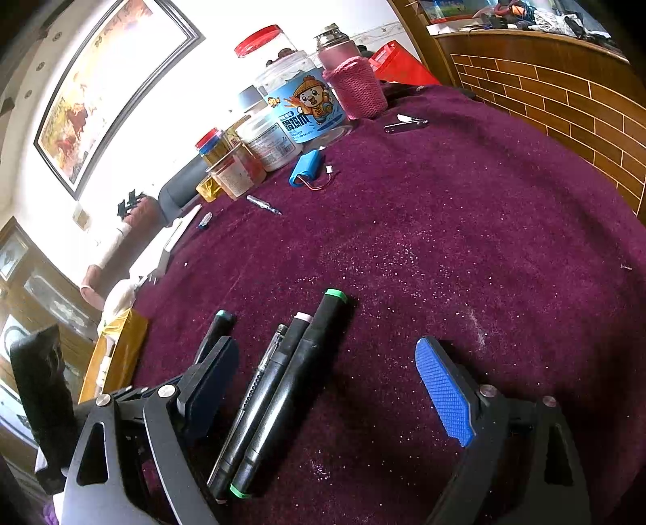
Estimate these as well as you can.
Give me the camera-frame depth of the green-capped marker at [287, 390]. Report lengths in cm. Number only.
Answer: 12.8
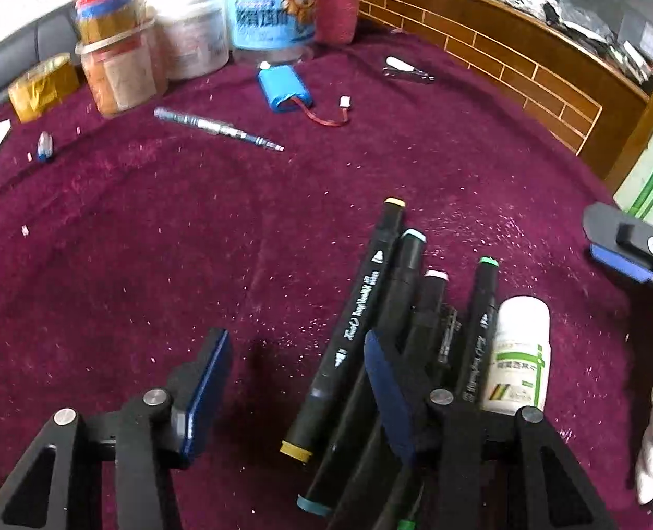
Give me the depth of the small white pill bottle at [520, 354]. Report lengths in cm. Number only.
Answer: 12.0
